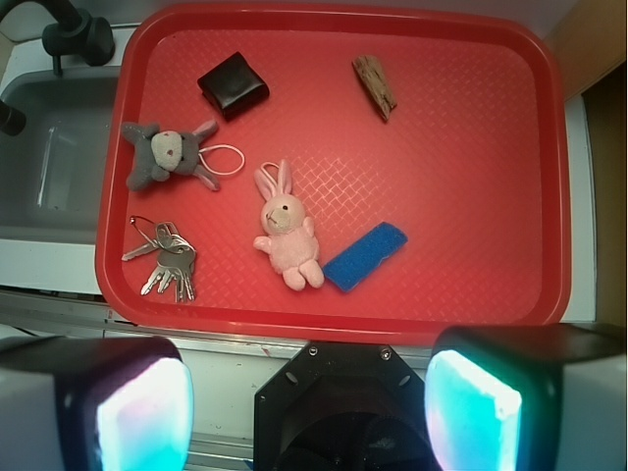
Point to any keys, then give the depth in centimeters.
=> 166,261, 27.6 cm
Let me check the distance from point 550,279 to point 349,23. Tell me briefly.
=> Measured point to point, point 550,279 and point 349,23 are 29.1 cm apart.
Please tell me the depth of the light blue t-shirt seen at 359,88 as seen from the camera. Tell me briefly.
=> I can't answer that: there isn't a light blue t-shirt in the photo.
